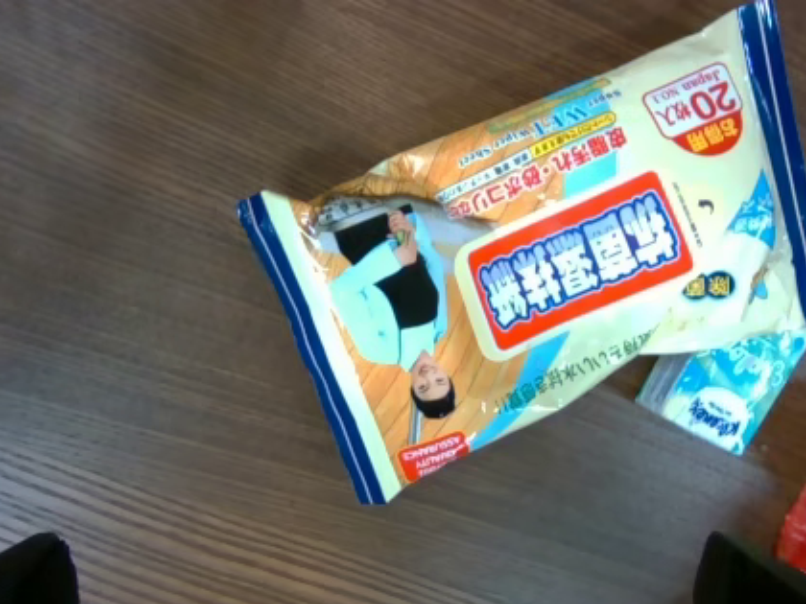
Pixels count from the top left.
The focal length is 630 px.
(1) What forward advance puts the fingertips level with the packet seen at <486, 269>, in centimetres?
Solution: 16.3
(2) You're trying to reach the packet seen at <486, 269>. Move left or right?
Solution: right
